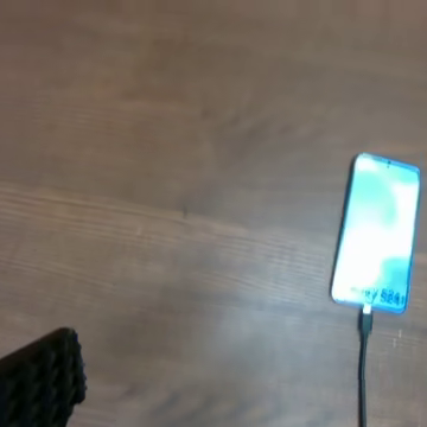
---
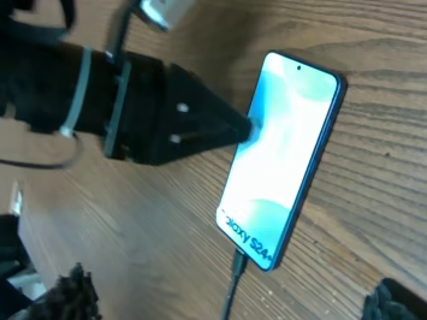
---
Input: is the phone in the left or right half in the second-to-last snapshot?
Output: right
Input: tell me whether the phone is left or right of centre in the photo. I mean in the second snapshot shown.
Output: right
